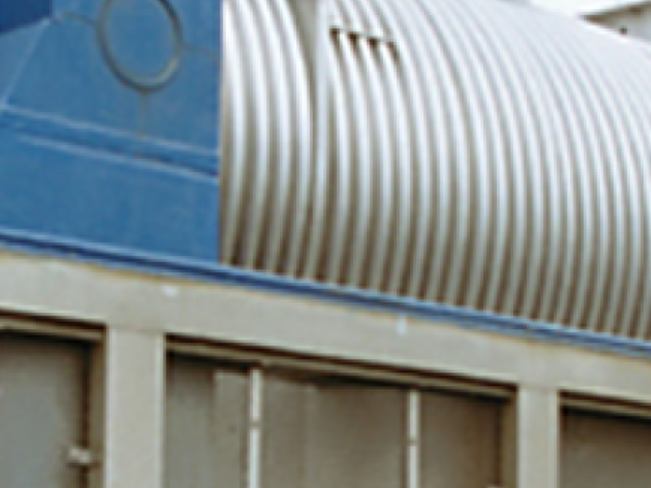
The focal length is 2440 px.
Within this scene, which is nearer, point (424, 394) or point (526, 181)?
point (424, 394)

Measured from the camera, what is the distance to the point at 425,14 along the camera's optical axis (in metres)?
10.9

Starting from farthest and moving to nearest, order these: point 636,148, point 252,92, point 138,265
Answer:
point 636,148 → point 252,92 → point 138,265

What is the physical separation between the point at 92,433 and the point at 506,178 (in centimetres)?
420

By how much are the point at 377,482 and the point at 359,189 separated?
2556 mm

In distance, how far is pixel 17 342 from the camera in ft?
20.8

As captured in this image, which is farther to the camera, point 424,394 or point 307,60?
point 307,60

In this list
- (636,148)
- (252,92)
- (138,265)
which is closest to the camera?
(138,265)

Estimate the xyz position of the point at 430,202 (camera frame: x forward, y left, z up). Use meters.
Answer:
(9.92, -0.43, 0.17)

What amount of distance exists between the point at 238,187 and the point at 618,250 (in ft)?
7.72

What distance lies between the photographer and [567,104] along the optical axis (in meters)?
11.1

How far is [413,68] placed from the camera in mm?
10282

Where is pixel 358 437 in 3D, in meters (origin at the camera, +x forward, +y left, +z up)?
(7.18, -0.10, -0.57)

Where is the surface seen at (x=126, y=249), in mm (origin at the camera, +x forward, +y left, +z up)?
(7183, 584, -15)

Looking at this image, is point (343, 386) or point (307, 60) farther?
point (307, 60)

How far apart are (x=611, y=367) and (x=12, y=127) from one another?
2059mm

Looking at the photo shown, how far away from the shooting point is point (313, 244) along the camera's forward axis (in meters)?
9.44

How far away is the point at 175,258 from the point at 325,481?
32.3 inches

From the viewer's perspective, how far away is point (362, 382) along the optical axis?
718cm

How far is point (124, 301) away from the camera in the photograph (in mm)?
6455

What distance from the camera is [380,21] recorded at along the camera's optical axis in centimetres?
1047

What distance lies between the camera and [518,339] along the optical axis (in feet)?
24.7

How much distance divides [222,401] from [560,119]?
4432 millimetres
